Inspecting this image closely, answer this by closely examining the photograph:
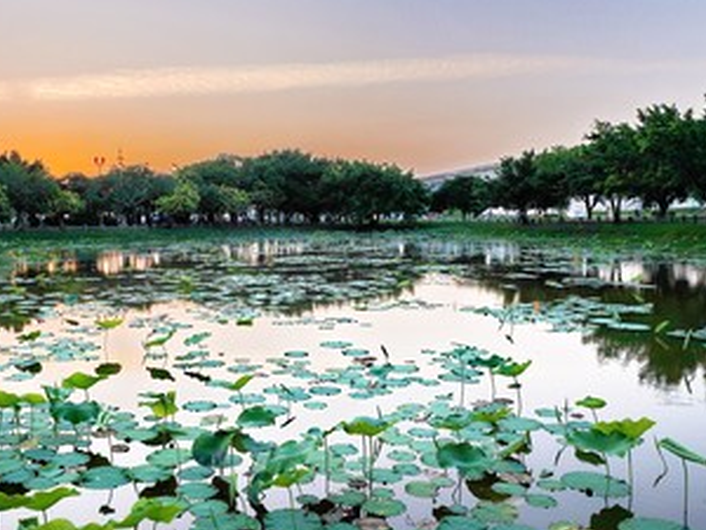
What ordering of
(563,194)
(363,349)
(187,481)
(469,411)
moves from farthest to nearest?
1. (563,194)
2. (363,349)
3. (469,411)
4. (187,481)

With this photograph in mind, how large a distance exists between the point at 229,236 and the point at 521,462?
5456 centimetres

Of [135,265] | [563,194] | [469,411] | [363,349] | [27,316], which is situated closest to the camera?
[469,411]

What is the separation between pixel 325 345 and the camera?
30.2 feet

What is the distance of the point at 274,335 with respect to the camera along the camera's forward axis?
1008cm

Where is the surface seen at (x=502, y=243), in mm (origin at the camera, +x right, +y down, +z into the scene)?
(8970, -1380, 44467)

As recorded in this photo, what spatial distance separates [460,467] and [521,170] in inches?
2352

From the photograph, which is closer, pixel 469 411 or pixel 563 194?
pixel 469 411

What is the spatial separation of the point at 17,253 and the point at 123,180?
115ft

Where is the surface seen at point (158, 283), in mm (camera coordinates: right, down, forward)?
(-5103, 495, 17583)

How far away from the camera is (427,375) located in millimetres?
7664

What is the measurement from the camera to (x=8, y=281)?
18417 mm

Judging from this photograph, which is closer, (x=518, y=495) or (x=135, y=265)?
(x=518, y=495)

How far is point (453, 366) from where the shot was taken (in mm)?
8080

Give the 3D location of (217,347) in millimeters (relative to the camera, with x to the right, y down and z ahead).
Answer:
(-1840, 1102, 9177)

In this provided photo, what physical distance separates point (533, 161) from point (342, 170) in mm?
17720

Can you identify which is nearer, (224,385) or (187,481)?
(187,481)

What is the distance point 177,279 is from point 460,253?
17.3 meters

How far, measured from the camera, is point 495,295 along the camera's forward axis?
1537 centimetres

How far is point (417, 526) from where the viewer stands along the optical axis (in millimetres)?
4067

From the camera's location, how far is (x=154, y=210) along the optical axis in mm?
70460

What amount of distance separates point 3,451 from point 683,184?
1537 inches

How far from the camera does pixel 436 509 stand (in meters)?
4.29
